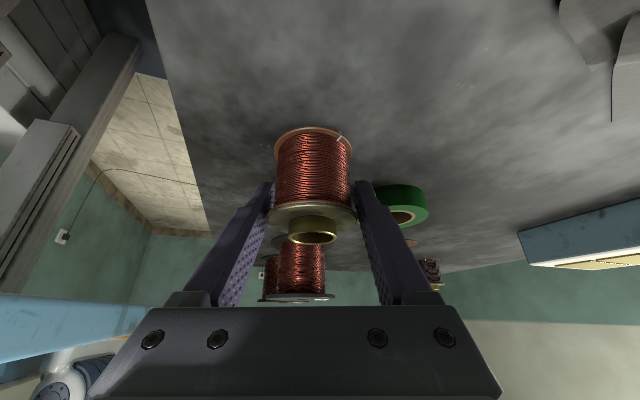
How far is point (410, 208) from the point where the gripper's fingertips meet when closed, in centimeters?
8.3

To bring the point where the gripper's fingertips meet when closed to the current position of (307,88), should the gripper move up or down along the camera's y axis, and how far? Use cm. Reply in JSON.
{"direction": "up", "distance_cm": 4.7}

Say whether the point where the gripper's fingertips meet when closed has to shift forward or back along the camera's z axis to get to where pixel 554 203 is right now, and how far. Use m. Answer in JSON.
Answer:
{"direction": "forward", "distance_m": 0.060}

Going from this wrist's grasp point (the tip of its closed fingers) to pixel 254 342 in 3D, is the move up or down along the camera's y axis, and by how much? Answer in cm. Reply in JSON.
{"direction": "down", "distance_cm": 3.9}

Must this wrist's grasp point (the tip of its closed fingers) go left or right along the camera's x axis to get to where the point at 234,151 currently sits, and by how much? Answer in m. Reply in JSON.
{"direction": "left", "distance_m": 0.052}

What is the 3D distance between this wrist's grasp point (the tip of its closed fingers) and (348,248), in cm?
24.2

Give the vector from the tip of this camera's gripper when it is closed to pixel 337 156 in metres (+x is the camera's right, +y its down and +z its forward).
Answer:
(0.014, -0.018, -0.038)

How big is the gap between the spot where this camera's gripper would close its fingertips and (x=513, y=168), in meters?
0.149

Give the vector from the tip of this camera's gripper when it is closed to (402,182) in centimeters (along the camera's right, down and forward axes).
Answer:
(7.2, -0.8, 2.1)

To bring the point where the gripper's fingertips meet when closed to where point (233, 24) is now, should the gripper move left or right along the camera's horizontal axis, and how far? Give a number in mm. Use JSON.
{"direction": "left", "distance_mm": 28}

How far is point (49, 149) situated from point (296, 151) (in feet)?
2.156

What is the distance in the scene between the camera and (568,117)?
126mm

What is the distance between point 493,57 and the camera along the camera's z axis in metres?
0.096

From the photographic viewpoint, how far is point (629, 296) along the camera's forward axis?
5.624 ft

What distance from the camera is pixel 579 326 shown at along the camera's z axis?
6.360 feet

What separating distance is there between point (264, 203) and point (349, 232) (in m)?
0.191

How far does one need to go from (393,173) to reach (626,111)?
0.121 metres

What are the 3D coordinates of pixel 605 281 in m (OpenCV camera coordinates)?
(2.274, 0.649, 1.836)

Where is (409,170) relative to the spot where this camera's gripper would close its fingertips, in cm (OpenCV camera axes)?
(7.1, -1.6, 0.5)

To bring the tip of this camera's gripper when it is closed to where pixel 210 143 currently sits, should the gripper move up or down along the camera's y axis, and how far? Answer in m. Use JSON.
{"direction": "up", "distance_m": 0.029}
